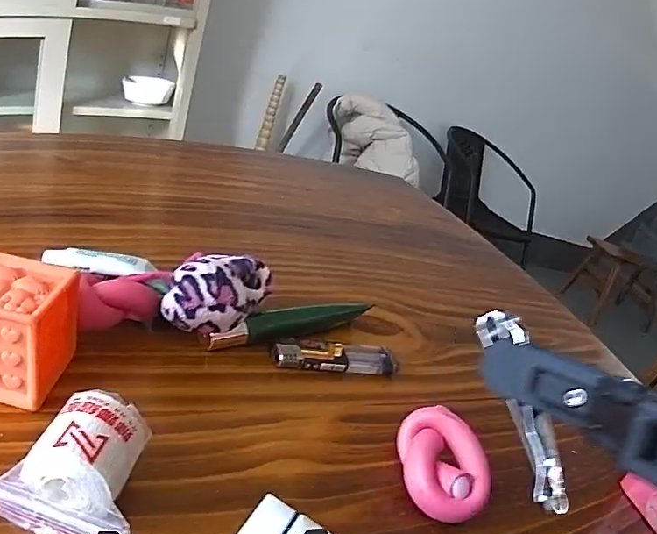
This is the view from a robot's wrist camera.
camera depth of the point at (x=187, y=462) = 228 millimeters
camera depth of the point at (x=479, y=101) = 2658 millimeters
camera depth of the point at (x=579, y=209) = 3531 millimeters
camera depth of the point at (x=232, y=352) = 317 millimeters
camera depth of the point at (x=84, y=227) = 415 millimeters
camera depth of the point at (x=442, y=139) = 2648 millimeters
